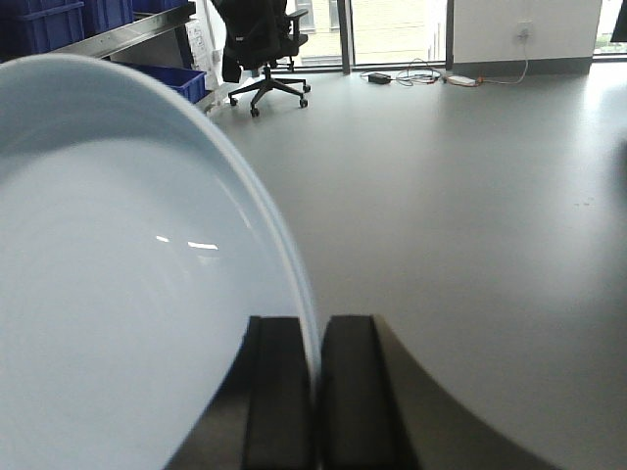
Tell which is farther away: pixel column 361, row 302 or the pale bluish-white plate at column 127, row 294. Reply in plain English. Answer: Between pixel column 361, row 302 and the pale bluish-white plate at column 127, row 294, the more distant from the lens is pixel column 361, row 302.
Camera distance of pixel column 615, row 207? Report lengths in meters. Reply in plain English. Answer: Along the camera's viewing axis, pixel column 615, row 207 is 1.929 m out.
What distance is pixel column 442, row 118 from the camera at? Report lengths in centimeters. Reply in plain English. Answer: The range from the camera to pixel column 442, row 118 is 294.4 cm.
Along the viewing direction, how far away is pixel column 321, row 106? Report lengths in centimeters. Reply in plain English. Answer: The camera sees pixel column 321, row 106 at a depth of 339.7 cm.
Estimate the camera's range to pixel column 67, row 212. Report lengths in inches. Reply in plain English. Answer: In camera coordinates, pixel column 67, row 212 has a depth of 6.3 in.
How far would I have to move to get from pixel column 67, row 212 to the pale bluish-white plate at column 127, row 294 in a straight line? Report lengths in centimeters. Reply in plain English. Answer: The direct distance between pixel column 67, row 212 and the pale bluish-white plate at column 127, row 294 works out to 3.4 cm.
